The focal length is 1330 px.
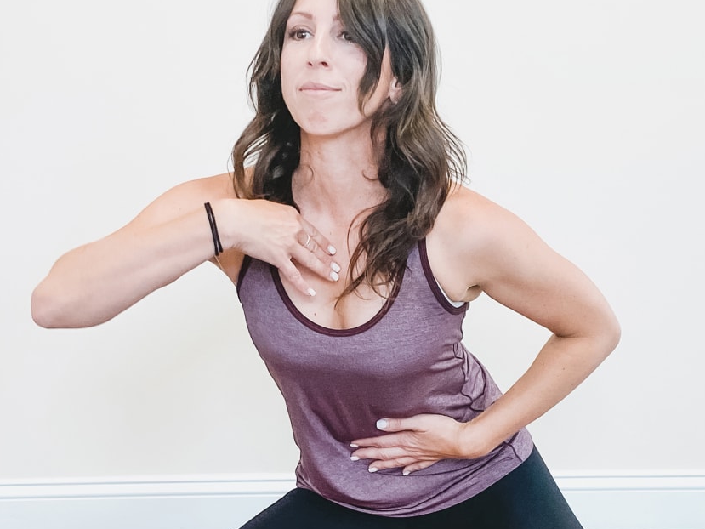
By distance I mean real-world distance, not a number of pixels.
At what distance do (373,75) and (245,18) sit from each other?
97cm

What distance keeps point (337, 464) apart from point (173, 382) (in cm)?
93

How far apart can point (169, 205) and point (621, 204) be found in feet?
3.90

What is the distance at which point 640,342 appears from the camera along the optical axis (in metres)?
2.68

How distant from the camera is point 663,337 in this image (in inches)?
106

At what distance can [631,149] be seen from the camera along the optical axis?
2.65 metres

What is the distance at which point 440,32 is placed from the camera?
2612mm

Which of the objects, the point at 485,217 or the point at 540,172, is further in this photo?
the point at 540,172

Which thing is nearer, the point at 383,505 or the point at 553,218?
the point at 383,505

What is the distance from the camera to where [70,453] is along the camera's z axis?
8.60 ft

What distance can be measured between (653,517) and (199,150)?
3.85 feet

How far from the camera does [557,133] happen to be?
2636 millimetres

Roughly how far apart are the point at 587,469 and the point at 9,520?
3.83 ft

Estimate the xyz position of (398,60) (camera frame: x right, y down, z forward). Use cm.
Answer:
(6, -25, 168)

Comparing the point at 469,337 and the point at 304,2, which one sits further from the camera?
the point at 469,337

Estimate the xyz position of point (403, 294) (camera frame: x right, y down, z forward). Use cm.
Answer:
(6, 4, 167)

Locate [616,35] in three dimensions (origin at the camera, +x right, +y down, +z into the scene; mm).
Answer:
(513, -445, 2635)

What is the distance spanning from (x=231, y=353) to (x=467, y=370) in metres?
0.90

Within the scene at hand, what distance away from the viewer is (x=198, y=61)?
101 inches

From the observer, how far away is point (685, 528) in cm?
271

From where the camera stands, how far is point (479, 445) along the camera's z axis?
171cm
